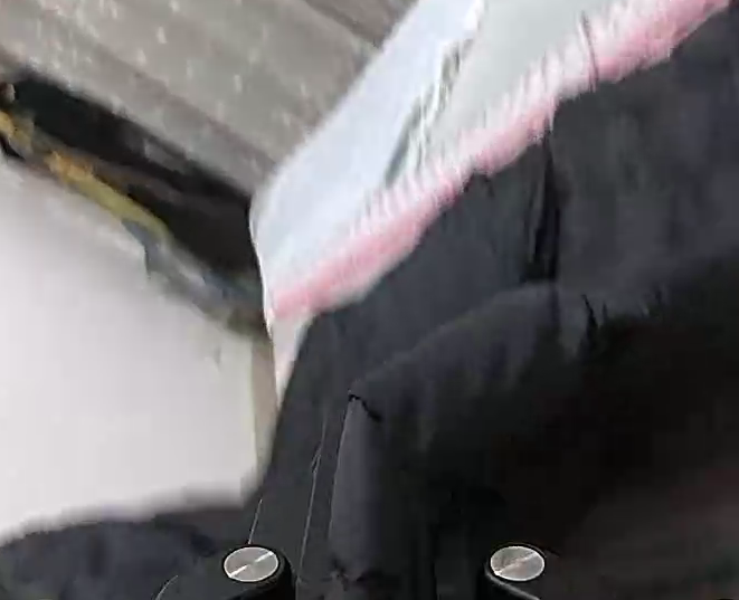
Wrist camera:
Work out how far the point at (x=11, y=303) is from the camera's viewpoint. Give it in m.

1.89 meters.

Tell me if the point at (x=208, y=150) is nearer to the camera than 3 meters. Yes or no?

yes

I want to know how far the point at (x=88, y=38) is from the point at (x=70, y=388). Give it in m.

~1.28 meters

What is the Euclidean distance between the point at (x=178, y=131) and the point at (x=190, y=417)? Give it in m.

I'd say 1.03 meters.

